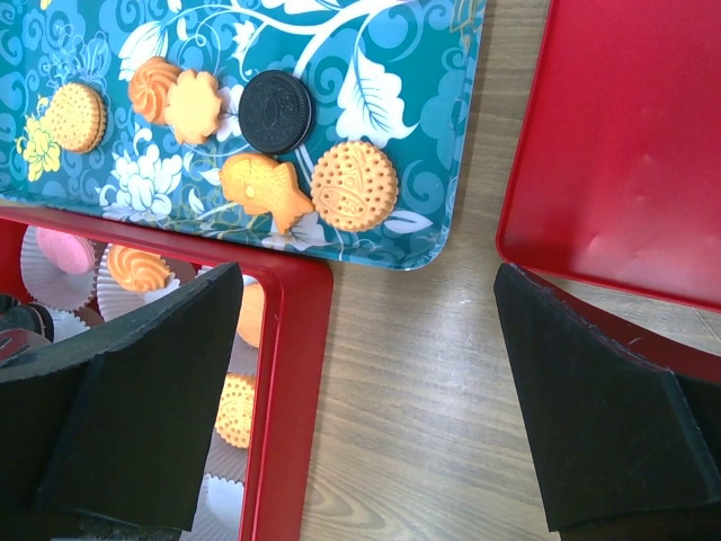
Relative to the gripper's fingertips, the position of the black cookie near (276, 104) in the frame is higher.
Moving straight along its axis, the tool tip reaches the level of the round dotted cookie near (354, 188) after 9.9cm.
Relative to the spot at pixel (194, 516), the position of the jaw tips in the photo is higher.
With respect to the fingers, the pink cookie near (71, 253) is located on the left.
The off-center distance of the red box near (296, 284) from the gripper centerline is 3.3cm left.
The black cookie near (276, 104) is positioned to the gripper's left.
